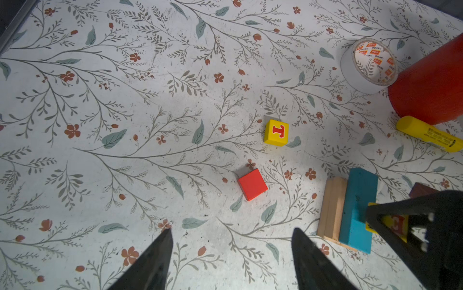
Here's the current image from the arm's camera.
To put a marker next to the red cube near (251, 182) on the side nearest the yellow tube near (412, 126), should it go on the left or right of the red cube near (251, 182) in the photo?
right
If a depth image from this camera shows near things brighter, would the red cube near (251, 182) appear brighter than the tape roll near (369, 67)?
yes
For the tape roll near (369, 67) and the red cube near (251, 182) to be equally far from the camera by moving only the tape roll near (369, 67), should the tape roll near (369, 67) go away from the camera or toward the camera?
toward the camera
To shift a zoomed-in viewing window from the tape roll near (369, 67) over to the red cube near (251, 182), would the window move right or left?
left
